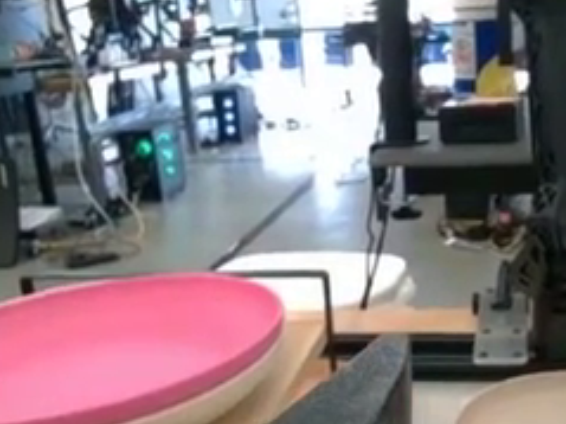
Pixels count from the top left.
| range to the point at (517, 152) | 1008 mm |
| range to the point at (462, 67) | 1257 mm |
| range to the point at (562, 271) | 650 mm |
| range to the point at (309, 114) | 5404 mm |
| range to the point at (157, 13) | 5271 mm |
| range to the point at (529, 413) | 591 mm |
